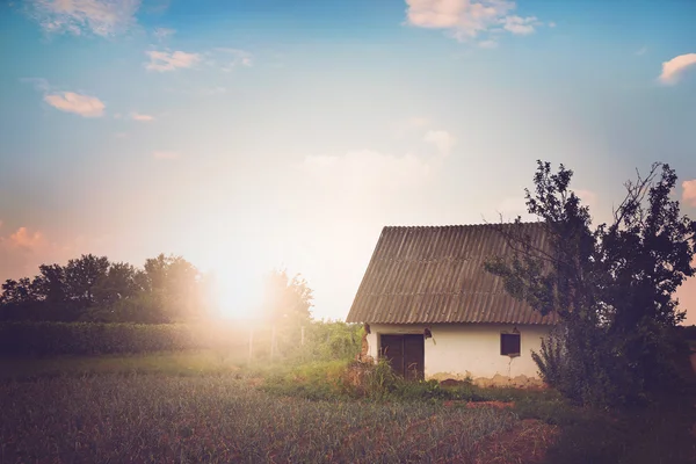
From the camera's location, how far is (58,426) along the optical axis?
1206cm

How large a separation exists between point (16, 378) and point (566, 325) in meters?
18.0

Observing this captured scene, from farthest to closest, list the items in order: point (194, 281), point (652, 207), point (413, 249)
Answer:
point (194, 281) → point (413, 249) → point (652, 207)

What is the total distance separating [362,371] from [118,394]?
6.82m

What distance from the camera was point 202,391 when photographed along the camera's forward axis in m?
17.7

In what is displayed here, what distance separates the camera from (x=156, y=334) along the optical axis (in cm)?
3472

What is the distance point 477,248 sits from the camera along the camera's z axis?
2356cm

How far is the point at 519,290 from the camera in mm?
16719

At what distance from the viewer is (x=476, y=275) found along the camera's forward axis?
22297mm

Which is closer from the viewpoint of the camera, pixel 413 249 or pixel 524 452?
pixel 524 452

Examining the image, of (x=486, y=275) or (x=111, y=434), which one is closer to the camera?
(x=111, y=434)

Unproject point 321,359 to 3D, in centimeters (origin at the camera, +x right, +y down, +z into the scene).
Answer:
(-114, 553, 2642)

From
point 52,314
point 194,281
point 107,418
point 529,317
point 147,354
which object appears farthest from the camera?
point 194,281

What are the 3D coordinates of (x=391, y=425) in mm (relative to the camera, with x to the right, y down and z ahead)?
(918, 4075, 12805)

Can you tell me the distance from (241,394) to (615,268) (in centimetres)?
1074

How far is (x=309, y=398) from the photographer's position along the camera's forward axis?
17.8 metres

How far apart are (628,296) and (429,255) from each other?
30.9 ft

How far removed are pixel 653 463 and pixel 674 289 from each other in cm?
758

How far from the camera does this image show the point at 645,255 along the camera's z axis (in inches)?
622

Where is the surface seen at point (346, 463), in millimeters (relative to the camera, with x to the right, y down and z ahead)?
(-29, 3796, 9953)

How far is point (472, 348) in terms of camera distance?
20516 millimetres

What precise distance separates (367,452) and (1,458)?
19.9 feet

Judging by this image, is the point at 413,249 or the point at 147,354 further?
the point at 147,354
